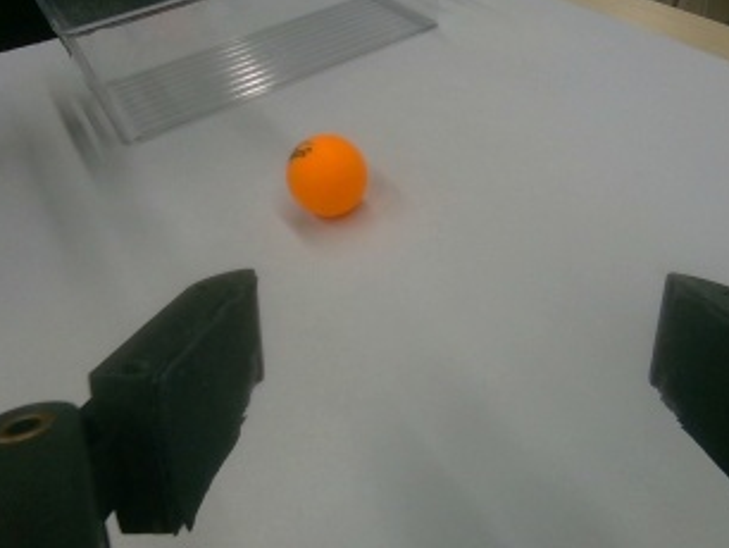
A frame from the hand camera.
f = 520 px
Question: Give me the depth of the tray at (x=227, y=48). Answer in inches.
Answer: 15.8 in

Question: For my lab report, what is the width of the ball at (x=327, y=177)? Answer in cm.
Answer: 3.9 cm

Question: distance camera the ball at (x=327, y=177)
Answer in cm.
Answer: 24.5 cm

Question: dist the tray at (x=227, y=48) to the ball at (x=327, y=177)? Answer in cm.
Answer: 22.6 cm

